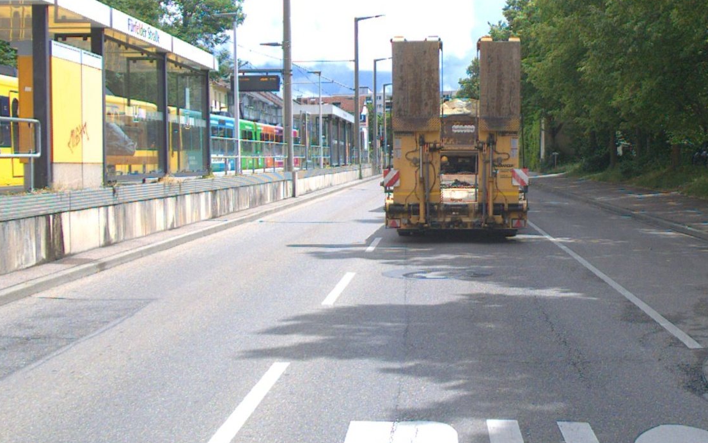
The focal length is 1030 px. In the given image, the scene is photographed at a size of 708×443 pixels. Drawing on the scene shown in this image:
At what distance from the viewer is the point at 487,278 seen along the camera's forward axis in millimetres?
13104

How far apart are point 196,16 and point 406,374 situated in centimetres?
6305

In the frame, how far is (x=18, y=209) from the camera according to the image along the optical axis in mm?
12786

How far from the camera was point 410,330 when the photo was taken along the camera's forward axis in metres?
9.61

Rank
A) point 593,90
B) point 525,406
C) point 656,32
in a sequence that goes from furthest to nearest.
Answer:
1. point 593,90
2. point 656,32
3. point 525,406

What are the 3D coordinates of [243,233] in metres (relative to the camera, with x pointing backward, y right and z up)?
(-20.70, -2.16, -0.22)

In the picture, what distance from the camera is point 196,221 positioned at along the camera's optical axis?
70.7 ft

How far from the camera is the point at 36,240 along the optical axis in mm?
13432

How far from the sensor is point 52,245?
1383 centimetres

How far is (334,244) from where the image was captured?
18.4 metres

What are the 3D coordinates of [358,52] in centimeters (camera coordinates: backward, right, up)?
(-6371, 25, 995)

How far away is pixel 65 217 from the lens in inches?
567

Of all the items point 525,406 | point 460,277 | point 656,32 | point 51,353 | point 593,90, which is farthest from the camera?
point 593,90

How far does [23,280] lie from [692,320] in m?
7.48

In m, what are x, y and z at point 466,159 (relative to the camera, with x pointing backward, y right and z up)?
(-29.29, 3.20, 1.67)

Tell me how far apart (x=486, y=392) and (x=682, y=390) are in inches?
53.5

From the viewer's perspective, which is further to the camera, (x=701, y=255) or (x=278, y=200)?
(x=278, y=200)

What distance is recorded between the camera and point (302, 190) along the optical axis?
37628 mm

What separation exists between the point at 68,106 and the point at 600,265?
7.72 meters

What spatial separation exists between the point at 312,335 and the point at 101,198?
7501 mm

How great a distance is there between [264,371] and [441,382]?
1.34 m

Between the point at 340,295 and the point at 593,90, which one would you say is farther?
the point at 593,90

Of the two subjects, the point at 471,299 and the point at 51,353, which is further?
the point at 471,299
